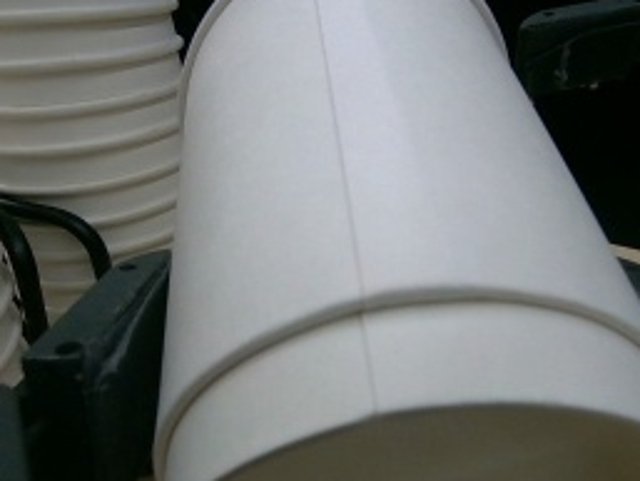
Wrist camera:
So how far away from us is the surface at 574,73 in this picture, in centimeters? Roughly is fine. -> 17 cm
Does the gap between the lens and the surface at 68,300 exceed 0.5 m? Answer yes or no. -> No
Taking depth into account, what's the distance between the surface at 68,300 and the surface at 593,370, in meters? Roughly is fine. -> 0.20 m
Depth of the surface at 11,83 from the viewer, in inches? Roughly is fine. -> 7 in
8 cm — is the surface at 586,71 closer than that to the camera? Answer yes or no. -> No
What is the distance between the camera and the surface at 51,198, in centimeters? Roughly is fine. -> 19 cm
